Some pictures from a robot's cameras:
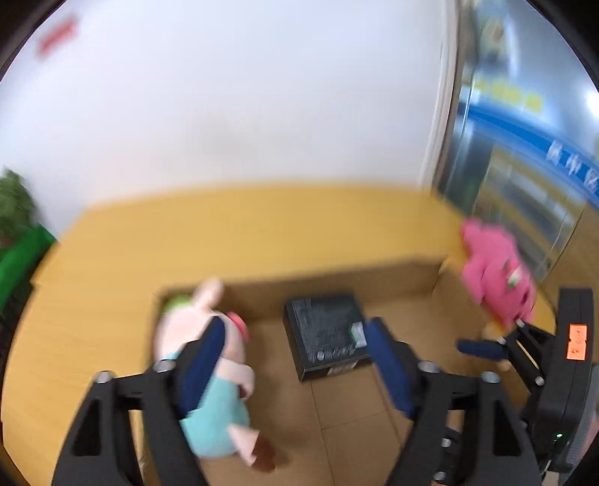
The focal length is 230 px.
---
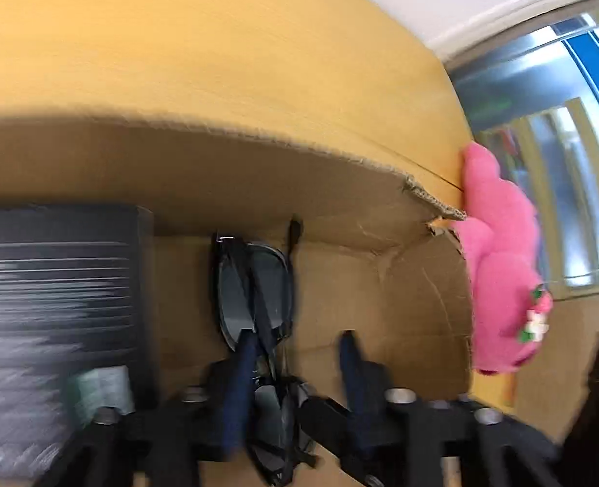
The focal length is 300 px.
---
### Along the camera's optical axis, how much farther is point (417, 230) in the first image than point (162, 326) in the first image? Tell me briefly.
Just about 365 mm.

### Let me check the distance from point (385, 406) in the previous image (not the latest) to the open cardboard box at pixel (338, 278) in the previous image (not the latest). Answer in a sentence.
It's about 182 mm.

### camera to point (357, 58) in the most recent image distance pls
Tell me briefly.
306 mm, roughly.

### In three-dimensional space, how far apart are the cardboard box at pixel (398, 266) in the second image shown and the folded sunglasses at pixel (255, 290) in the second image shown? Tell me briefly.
~116 mm

